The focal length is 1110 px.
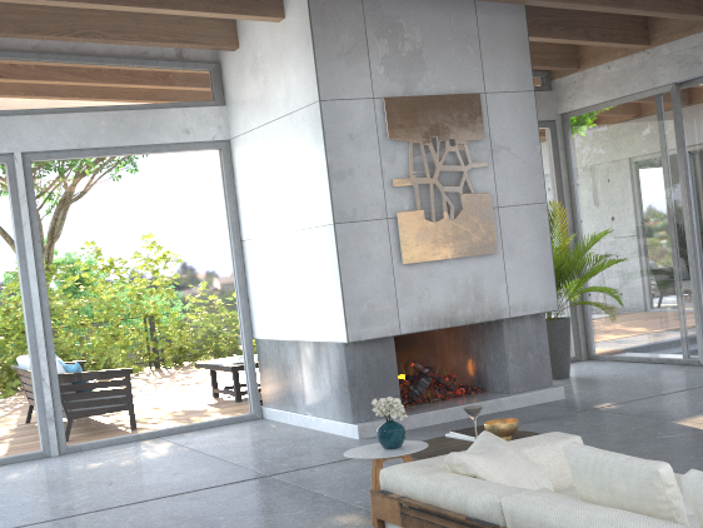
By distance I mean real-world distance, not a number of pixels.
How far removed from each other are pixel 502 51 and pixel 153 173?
3.37 meters

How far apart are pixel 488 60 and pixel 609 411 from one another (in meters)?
3.09

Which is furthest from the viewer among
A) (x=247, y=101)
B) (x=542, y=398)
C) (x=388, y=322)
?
(x=247, y=101)

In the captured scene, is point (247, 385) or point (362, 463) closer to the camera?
point (362, 463)

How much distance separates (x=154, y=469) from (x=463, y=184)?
3383 mm

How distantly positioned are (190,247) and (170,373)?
1.19 m

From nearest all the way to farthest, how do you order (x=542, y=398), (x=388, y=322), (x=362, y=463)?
1. (x=362, y=463)
2. (x=388, y=322)
3. (x=542, y=398)

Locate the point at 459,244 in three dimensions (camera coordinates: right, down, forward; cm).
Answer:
(89, -16, 916)

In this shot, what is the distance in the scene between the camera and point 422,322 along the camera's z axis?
355 inches

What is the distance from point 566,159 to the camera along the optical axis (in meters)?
12.3

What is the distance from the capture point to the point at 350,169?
8804 millimetres

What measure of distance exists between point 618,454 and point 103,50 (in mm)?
7661

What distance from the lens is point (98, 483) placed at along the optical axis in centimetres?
814

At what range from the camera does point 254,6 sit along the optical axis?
902cm

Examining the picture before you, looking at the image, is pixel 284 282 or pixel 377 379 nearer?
pixel 377 379

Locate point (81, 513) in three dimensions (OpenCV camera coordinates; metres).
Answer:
(-1.73, 1.60, 7.11)

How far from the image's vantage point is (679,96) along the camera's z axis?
10648mm

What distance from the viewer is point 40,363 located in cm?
974

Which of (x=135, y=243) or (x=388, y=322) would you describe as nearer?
(x=388, y=322)

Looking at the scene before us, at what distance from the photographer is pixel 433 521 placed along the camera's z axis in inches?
171

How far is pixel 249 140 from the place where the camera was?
399 inches

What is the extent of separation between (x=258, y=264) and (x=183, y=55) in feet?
6.90

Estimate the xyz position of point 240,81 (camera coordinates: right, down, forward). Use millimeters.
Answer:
(-1010, -1660, 10183)
